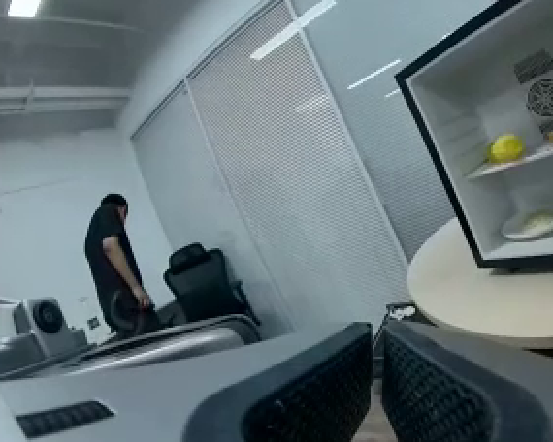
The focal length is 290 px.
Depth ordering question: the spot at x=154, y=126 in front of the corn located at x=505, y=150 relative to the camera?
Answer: no
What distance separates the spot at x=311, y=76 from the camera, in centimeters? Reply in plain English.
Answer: The spot at x=311, y=76 appears at a camera distance of 167.7 centimeters.
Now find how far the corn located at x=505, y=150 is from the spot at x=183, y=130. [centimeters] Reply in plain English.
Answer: The segment joining the spot at x=183, y=130 and the corn located at x=505, y=150 has a length of 254.6 centimeters.
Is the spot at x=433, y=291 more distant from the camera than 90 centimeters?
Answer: no
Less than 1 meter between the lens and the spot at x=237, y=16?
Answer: no
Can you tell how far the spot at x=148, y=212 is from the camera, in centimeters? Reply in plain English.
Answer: The z-distance from the camera to the spot at x=148, y=212 is 313.2 centimeters.
